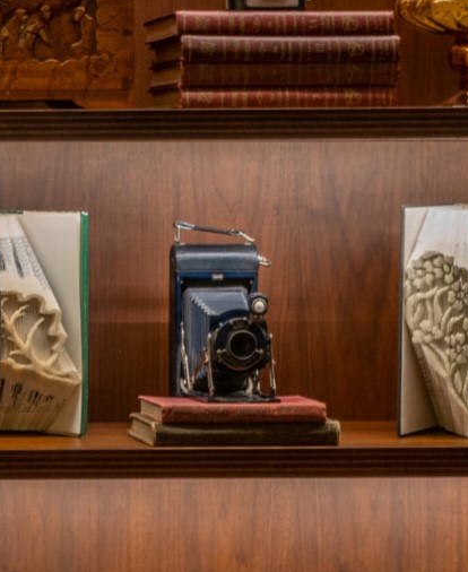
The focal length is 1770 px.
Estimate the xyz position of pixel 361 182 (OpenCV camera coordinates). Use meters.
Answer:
(0.18, -0.14, 2.45)

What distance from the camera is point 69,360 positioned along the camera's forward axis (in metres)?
2.20

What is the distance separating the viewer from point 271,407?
6.96ft

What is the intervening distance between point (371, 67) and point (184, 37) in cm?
23

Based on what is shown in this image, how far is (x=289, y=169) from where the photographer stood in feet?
7.98

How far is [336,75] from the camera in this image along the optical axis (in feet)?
7.04

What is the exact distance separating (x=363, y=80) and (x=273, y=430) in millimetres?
438

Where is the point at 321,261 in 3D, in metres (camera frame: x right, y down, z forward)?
(0.12, -0.03, 2.44)

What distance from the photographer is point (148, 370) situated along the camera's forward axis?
7.94ft

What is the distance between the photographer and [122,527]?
2.42m

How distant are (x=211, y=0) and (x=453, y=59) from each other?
0.37 metres

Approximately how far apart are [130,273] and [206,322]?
0.25 m

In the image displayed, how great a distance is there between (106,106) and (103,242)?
0.97 ft

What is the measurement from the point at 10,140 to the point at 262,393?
44 cm

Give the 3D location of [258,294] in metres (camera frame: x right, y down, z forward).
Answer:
(0.03, 0.01, 2.24)

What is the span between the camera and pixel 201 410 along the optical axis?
6.94 ft

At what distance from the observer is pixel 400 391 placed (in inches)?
87.4

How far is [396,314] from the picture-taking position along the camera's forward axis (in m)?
2.46
